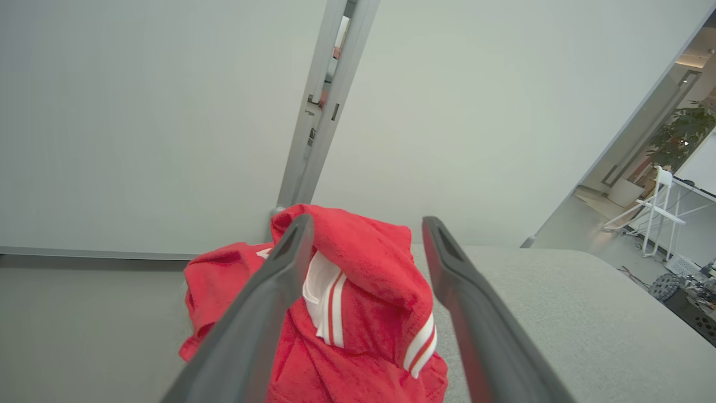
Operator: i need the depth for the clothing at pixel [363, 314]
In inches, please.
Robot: approx. 8.5 inches
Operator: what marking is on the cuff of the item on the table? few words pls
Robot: White stripes
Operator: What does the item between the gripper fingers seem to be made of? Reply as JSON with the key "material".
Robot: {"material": "fabric"}
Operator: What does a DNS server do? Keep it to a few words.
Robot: Translates domain names to IP addresses
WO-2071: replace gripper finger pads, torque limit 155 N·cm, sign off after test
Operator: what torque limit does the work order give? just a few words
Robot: 155 N·cm
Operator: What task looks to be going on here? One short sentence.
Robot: The gripper seems to be handling a crumpled piece of clothing on a table.
